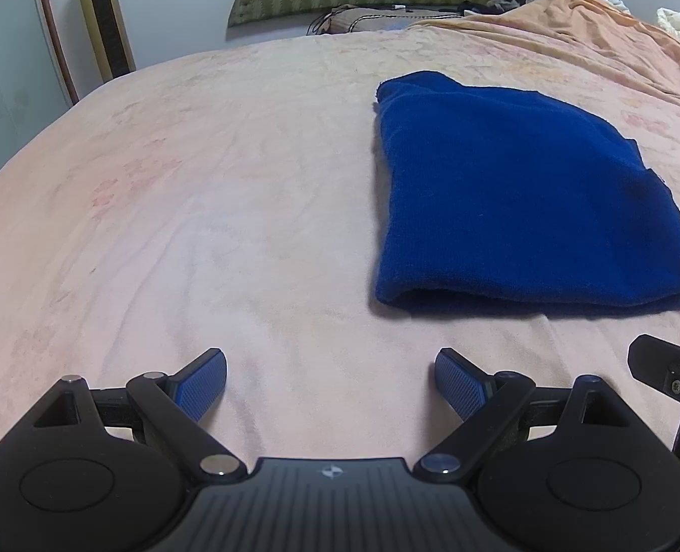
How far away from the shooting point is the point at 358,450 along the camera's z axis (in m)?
0.13

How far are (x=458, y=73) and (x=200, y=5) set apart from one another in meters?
1.25

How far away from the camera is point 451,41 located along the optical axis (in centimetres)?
58.2

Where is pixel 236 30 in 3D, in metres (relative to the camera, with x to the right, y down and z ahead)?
(-0.412, -0.978, 1.233)

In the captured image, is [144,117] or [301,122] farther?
[144,117]

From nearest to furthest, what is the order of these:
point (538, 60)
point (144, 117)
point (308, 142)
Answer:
point (308, 142)
point (144, 117)
point (538, 60)

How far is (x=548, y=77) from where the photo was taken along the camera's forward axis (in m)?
0.43

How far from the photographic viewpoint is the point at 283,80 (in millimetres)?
453

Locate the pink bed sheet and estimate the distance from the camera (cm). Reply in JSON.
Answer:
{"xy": [184, 231], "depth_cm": 23.7}

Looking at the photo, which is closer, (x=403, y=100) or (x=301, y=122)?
(x=403, y=100)

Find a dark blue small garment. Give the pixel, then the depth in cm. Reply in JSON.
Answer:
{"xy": [527, 201], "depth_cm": 18.8}

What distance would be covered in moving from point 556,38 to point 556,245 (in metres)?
0.68

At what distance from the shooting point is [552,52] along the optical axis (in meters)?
0.50

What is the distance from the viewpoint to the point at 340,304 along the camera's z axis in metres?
0.18

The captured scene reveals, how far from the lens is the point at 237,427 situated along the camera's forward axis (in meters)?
0.14

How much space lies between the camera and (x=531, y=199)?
18.8cm

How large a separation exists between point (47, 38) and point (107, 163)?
4.493 feet

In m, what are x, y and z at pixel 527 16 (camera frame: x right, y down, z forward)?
(0.449, -0.606, 0.652)

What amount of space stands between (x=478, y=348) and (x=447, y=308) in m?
0.03
